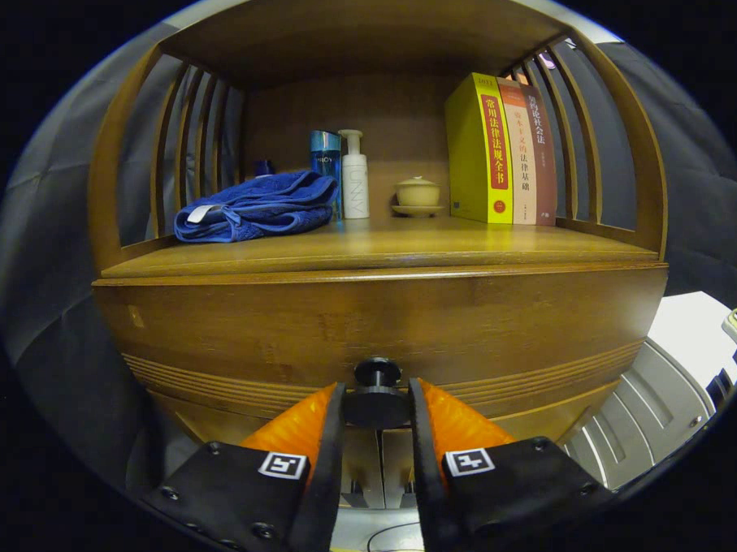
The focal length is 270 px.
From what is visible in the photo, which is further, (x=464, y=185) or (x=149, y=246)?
(x=464, y=185)

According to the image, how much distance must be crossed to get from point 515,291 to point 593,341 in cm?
11.1

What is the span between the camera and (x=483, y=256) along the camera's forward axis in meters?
0.154

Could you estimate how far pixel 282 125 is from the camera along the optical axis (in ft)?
1.488

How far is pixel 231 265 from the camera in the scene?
0.530 ft

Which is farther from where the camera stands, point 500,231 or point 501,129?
point 501,129

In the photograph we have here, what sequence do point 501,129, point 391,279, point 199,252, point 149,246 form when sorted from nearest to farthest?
1. point 391,279
2. point 199,252
3. point 149,246
4. point 501,129

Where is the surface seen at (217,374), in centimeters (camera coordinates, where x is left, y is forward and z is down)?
(12.1, 17.3, 8.9)

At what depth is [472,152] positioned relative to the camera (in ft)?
1.144

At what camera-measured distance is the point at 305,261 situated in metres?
0.160

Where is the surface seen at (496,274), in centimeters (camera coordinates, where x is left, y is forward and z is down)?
(-7.4, 14.2, -0.1)

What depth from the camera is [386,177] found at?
1.594 feet

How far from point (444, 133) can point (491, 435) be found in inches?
22.00

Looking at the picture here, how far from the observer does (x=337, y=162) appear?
1.408 feet

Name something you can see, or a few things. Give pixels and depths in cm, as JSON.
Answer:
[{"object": "blue bottle", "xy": [325, 161], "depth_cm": 41.8}, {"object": "countertop", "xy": [379, 251], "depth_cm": 16.5}, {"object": "white pump bottle", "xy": [354, 178], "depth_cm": 44.3}, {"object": "folded blue towel", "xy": [257, 206], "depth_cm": 24.1}, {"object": "round black knob", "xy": [377, 401], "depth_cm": 11.8}, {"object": "saucer", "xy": [418, 211], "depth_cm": 42.4}]

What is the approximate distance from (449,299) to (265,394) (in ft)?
0.516

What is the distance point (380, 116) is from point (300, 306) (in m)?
0.492

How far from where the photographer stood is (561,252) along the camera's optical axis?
0.505 feet
